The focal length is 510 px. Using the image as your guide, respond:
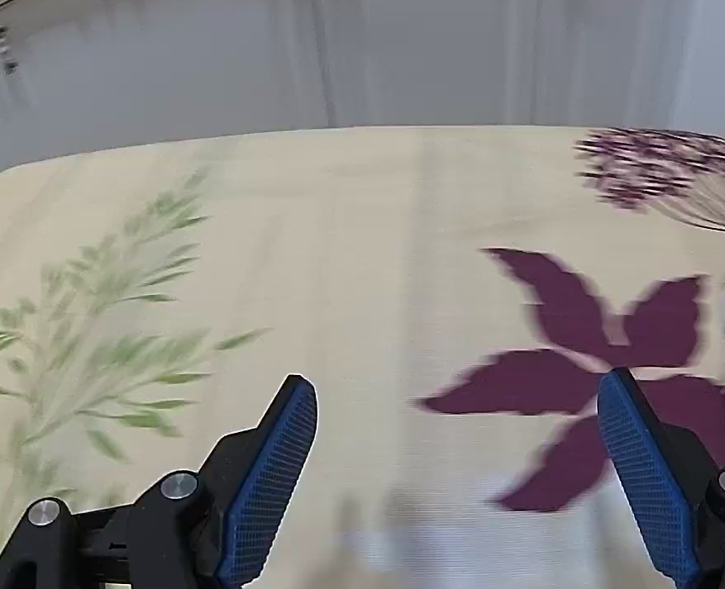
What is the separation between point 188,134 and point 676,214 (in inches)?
41.60

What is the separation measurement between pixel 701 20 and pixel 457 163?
3.137 ft

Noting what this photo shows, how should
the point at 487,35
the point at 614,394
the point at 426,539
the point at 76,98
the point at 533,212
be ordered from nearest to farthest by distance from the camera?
the point at 614,394
the point at 426,539
the point at 533,212
the point at 487,35
the point at 76,98

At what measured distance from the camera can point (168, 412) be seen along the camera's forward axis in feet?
0.612

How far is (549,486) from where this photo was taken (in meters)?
0.145

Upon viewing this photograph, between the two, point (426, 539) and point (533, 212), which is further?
point (533, 212)

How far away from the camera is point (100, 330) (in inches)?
8.74

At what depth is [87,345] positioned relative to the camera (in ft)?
0.712

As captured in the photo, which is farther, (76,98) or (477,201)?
(76,98)

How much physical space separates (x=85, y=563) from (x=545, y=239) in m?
0.214

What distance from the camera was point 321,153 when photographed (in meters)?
0.297

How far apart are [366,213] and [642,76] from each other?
1.030m

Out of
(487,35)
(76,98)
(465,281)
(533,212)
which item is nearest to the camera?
(465,281)

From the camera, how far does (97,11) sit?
2.748 ft

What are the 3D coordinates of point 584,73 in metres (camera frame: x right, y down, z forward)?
(0.472, -0.482, 0.951)

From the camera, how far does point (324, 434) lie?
172 millimetres

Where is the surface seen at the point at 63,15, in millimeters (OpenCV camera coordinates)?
(-680, -564, 831)

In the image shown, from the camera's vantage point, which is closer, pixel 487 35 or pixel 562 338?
pixel 562 338

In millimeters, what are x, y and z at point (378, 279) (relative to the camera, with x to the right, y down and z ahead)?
(7, -6, 219)

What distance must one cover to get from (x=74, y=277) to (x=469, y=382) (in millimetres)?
219

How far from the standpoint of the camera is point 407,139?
294 mm

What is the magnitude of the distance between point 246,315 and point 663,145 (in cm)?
25.3

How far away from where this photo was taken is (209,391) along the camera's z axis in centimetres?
19.1
